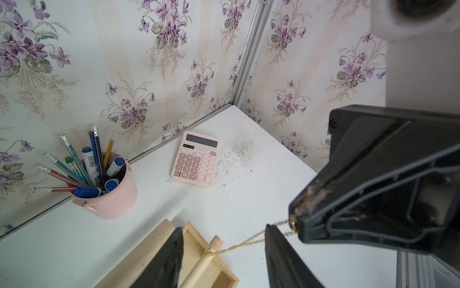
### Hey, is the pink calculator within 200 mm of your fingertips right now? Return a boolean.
false

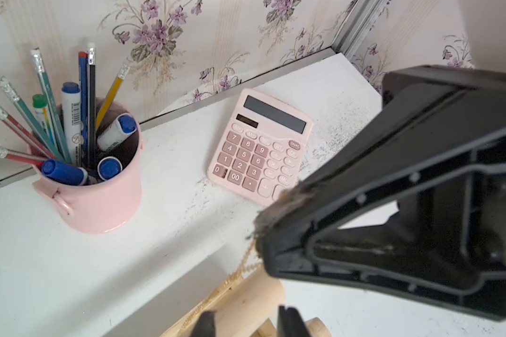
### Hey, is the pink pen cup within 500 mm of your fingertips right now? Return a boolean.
true

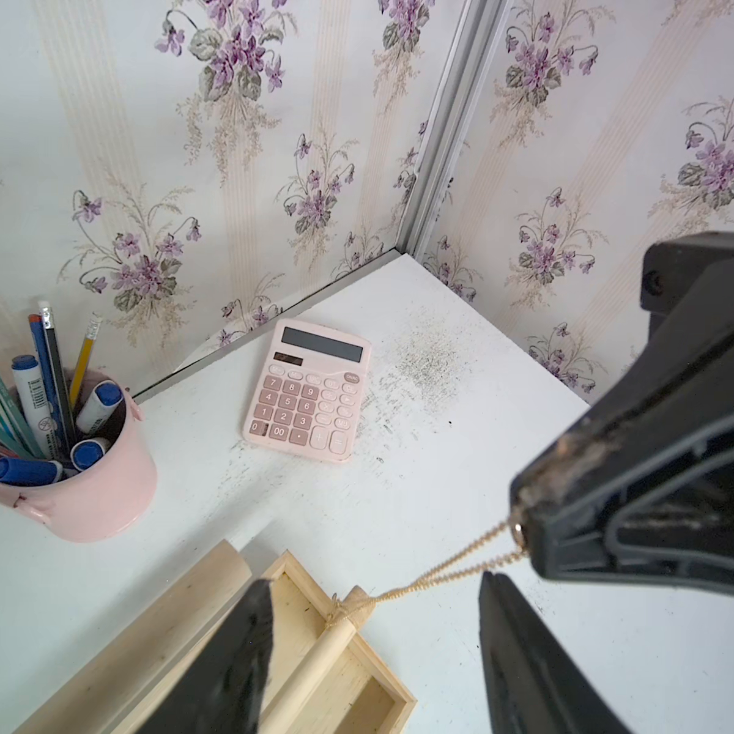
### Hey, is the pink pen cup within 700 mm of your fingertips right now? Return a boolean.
true

